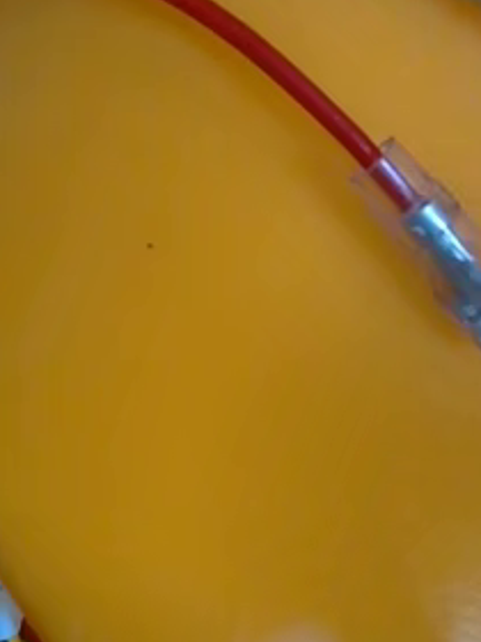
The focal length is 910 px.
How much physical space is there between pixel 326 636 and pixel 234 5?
6.3cm

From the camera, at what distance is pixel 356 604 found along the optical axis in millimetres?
94

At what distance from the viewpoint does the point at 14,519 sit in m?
0.09

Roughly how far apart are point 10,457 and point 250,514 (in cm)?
2.5

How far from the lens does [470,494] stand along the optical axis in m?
0.09

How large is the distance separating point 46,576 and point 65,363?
0.02 meters

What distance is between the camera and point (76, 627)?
3.66 inches

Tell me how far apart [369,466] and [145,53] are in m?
0.04

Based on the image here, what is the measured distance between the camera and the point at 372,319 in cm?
8.5

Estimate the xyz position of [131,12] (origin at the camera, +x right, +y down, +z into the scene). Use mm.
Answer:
(-9, -25, 76)

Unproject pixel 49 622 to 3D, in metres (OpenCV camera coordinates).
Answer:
(-0.020, 0.032, 0.093)

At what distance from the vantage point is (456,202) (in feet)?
0.27

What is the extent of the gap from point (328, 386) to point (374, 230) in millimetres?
15

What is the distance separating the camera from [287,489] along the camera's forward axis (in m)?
0.09

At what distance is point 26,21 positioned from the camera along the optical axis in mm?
75

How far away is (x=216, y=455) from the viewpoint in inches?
3.47

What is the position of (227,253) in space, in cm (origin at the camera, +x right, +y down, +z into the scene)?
(-0.1, -0.6, 8.2)
